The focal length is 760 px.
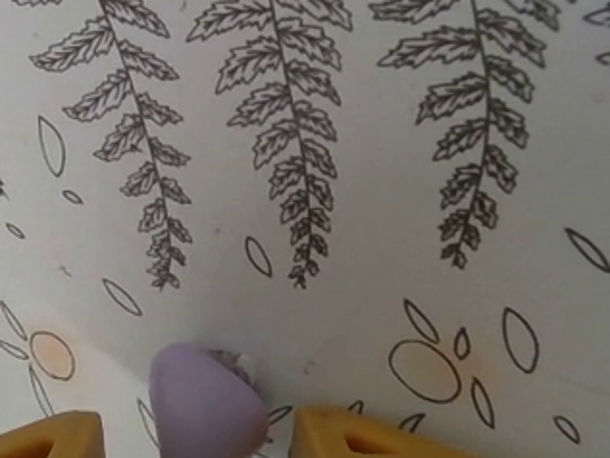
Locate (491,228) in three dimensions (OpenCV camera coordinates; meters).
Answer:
(0.018, 0.000, 0.078)

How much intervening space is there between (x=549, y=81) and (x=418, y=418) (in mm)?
40

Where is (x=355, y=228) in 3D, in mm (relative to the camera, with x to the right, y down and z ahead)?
(5, 0, 84)

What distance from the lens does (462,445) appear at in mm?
88

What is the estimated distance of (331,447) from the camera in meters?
0.082

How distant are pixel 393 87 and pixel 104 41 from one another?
36 millimetres

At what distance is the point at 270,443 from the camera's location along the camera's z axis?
0.100 metres

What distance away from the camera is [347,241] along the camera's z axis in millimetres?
85

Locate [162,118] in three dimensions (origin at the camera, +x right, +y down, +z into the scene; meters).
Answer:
(-0.017, -0.013, 0.089)

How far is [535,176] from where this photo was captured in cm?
7.5

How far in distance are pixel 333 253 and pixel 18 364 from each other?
0.060m

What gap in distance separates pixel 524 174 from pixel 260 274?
0.032 meters

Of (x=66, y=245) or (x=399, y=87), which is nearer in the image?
(x=399, y=87)

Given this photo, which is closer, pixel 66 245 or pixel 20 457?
pixel 20 457

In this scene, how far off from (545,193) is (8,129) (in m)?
0.068

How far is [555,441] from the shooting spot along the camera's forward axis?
84mm

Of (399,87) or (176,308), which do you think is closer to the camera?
(399,87)

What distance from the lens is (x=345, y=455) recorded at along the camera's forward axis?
0.266 ft

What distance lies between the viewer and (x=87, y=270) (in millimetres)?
103

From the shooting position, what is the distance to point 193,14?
82 mm
